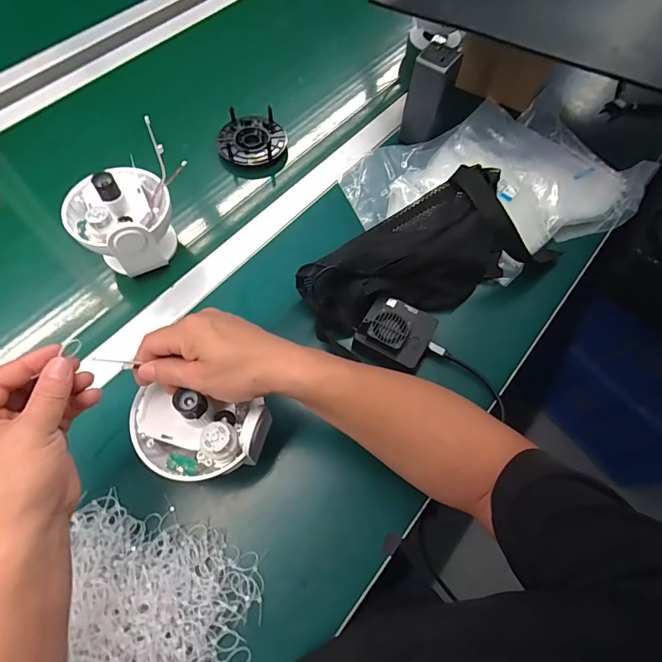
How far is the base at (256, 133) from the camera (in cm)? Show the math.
Opposite edges: (216, 138), (287, 138)
Actual span ≈ 10.7 cm
Span in pixels = 287 - 216 = 71 px
Focal length ≈ 420 px
Distance = focal length * actual span / span in pixels = 420 * 10.7 / 71 = 63.3 cm
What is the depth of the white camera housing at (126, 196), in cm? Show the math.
Opposite edges: (71, 237), (162, 145)
Actual span ≈ 15.5 cm
Span in pixels = sqrt((162 - 71)^2 + (237 - 145)^2) = 129 px
Distance = focal length * actual span / span in pixels = 420 * 15.5 / 129 = 50.5 cm
